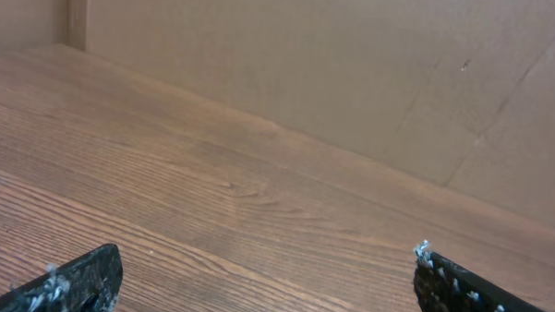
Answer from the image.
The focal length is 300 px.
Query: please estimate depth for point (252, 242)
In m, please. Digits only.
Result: 0.331
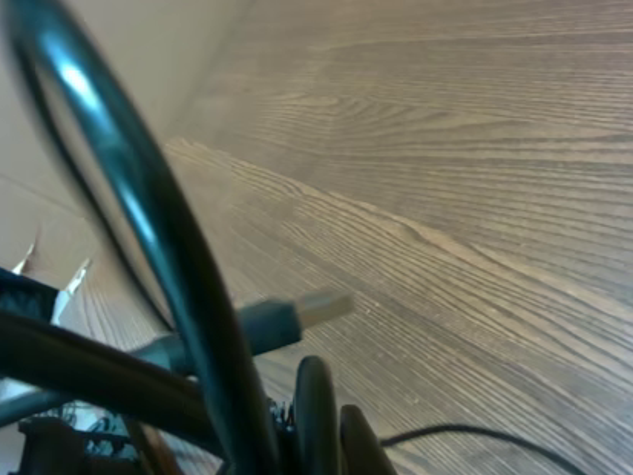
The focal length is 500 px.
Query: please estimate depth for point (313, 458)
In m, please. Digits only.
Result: 0.072
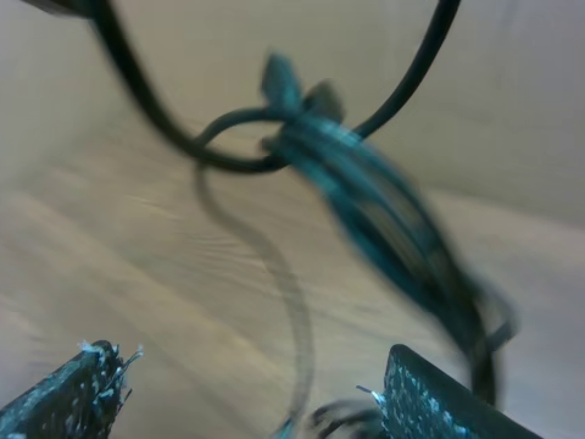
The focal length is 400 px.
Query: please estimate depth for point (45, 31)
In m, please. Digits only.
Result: 0.830
